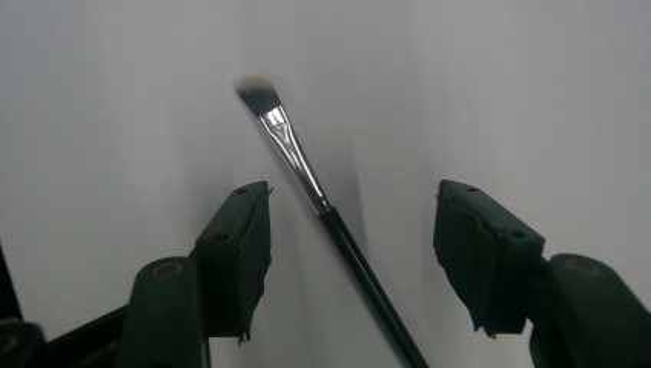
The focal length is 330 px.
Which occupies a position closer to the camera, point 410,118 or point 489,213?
point 489,213

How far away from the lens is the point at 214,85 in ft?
0.38

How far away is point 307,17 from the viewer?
12.1 centimetres

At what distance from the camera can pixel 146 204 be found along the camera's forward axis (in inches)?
4.54

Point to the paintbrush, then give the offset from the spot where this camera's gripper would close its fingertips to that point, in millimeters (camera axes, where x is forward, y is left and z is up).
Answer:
[323, 207], offset (17, 9, -3)

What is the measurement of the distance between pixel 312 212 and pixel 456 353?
98 millimetres

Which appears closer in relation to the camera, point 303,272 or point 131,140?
point 131,140

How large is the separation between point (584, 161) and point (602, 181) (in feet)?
0.05

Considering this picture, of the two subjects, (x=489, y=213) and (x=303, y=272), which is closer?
(x=489, y=213)

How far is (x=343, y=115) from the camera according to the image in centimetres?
12.9

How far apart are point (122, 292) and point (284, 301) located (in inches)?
2.29

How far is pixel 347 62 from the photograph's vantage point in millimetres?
127

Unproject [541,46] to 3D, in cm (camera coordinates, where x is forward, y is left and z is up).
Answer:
(14.7, -9.6, 6.1)

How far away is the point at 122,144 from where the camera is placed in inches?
4.39

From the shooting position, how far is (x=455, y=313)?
15.1cm

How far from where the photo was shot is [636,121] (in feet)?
0.54

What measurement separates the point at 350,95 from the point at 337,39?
0.02 meters

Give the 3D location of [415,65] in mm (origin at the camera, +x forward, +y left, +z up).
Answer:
(133, -36, 48)
